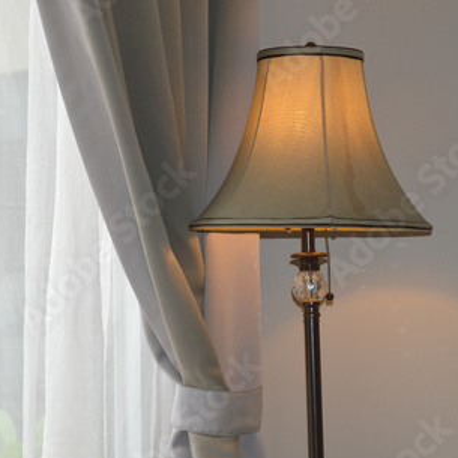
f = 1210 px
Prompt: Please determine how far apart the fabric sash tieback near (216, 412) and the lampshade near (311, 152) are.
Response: Approx. 0.5m.

